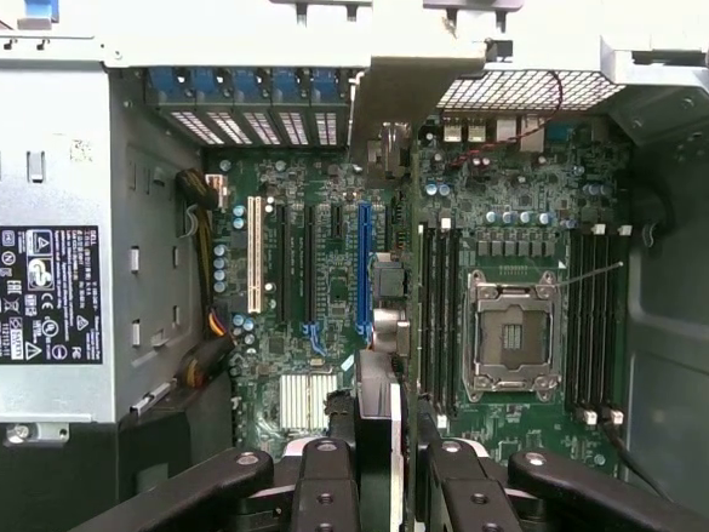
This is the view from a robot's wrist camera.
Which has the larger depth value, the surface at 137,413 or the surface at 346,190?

The surface at 346,190.

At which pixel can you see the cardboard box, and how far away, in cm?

This image doesn't seem to have a cardboard box in it.

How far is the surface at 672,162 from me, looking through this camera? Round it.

32 centimetres.

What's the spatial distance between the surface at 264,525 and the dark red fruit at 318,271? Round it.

I can't tell, because I don't see any dark red fruit.

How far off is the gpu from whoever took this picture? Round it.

12 centimetres.

